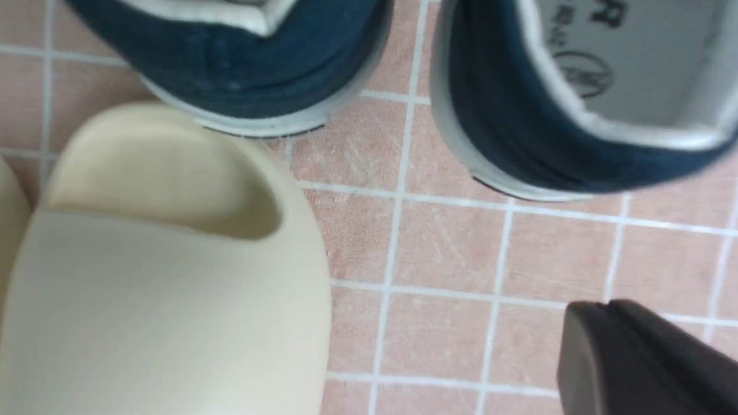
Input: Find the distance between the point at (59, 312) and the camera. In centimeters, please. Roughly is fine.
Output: 18 centimeters
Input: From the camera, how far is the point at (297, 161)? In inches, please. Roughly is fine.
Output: 9 inches
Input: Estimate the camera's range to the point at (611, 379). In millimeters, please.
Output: 87 millimeters
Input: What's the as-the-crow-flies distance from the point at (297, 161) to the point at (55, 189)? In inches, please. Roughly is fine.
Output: 3 inches
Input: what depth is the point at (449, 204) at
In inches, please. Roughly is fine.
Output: 9 inches
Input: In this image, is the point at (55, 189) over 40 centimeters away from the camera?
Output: No
